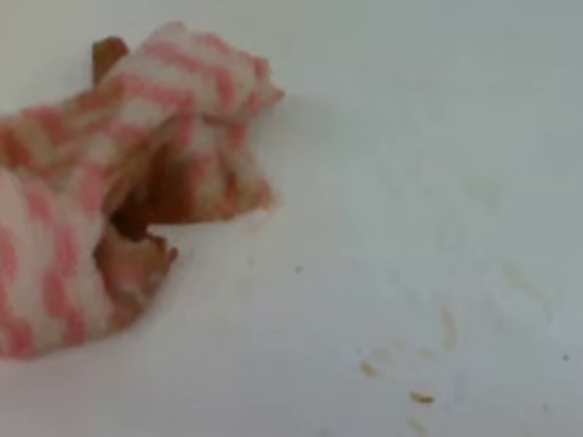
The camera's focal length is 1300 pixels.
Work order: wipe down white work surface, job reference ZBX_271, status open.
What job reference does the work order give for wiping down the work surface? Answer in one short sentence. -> The job reference is ZBX_271.
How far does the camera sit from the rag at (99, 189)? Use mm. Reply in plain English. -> The rag at (99, 189) sits about 322mm away.
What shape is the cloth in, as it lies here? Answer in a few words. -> An irregular, crumpled heap
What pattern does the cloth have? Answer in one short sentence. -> The cloth has pink and white stripes.
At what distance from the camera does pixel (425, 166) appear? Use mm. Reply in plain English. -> Around 394mm.
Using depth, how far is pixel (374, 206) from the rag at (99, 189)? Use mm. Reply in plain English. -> I'd say 90mm.
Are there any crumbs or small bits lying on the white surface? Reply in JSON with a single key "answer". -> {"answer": "yes"}
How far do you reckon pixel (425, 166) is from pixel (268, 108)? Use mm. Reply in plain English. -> I'd say 53mm.
